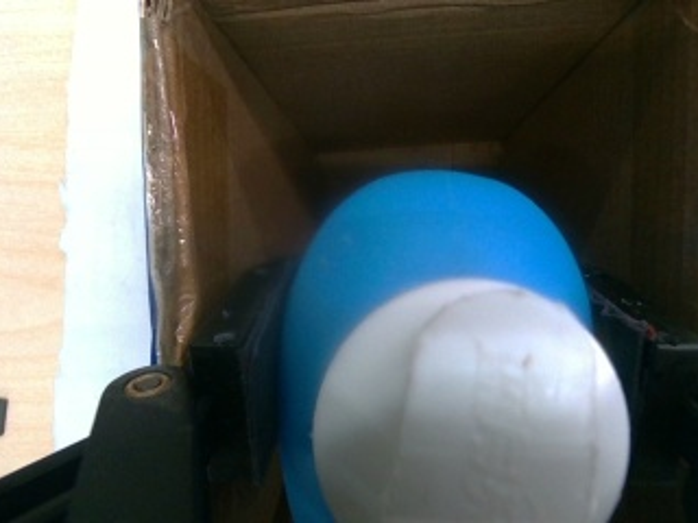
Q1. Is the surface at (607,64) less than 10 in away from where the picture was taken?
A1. Yep

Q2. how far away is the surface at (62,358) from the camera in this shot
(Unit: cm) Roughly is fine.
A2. 27

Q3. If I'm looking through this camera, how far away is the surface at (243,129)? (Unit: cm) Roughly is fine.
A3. 12

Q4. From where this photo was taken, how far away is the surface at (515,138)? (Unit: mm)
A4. 200

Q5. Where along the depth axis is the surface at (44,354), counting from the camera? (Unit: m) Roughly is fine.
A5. 0.28

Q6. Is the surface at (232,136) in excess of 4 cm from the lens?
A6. Yep

